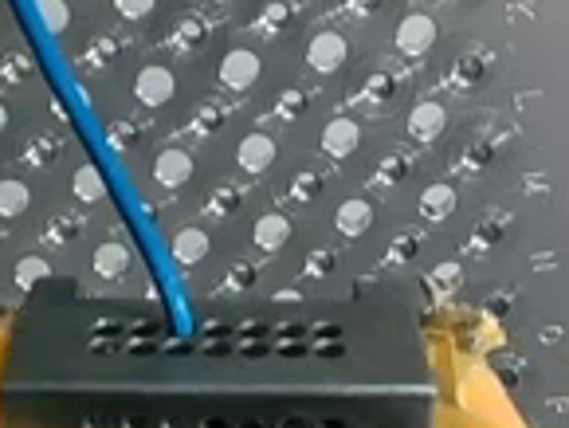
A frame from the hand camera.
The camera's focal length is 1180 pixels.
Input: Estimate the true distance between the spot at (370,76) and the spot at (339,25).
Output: roughly 1.5 centimeters
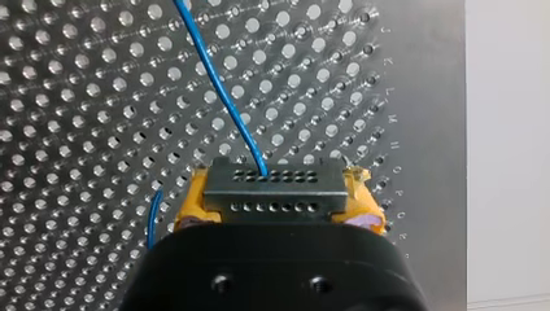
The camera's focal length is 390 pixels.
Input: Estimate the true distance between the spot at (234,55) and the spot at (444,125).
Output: roughly 16.9 centimeters
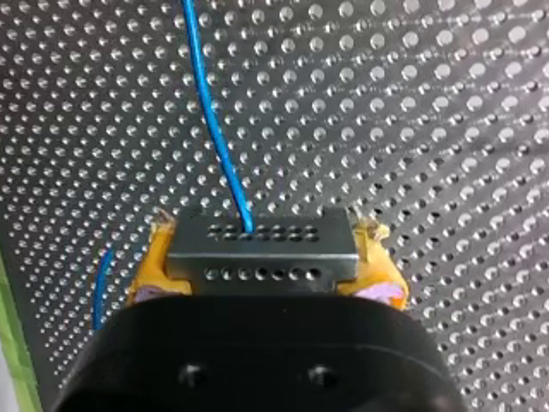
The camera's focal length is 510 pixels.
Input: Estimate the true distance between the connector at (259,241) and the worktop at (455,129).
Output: roughly 25.8 centimeters
